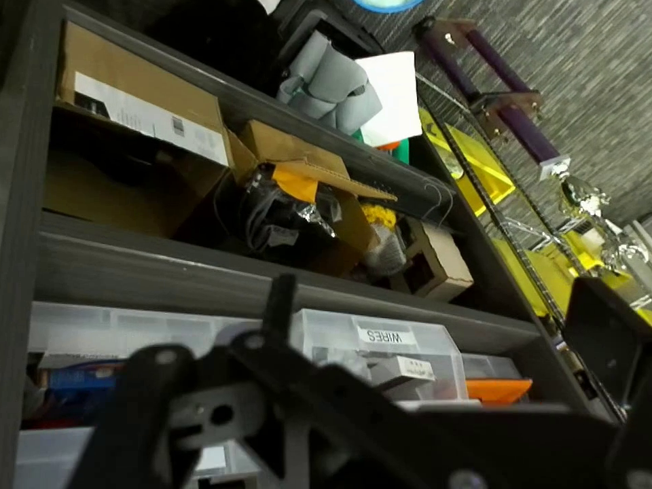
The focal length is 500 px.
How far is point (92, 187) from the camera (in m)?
0.743
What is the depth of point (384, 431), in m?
0.081
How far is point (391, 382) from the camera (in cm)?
68.3
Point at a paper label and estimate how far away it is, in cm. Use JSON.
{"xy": [137, 114], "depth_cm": 63.5}
